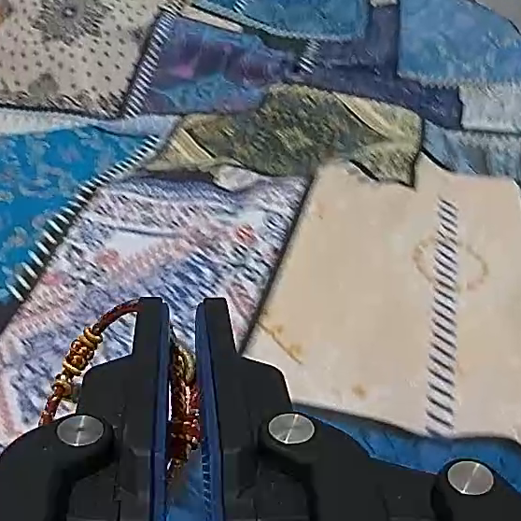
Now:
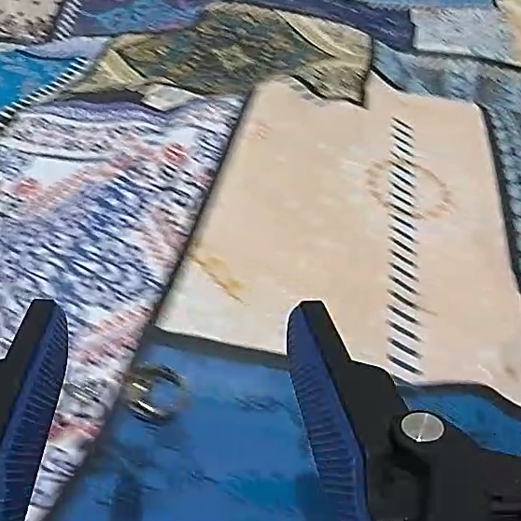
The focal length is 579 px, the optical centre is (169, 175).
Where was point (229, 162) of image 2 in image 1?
[292, 241]
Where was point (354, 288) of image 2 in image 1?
[398, 351]
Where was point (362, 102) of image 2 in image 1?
[412, 183]
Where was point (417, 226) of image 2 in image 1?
[457, 298]
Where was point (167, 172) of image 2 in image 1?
[239, 250]
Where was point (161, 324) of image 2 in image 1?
hidden
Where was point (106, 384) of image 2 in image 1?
hidden
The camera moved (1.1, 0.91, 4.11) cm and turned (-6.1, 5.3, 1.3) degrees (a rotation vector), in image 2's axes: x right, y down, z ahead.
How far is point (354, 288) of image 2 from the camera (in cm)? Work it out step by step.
In image 1: (398, 351)
Lens distortion: too large to triangulate
Depth by eye ≈ 24.6 cm
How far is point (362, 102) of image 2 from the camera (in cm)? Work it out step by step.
In image 1: (412, 183)
Lens distortion: too large to triangulate
Depth by eye ≈ 38.5 cm
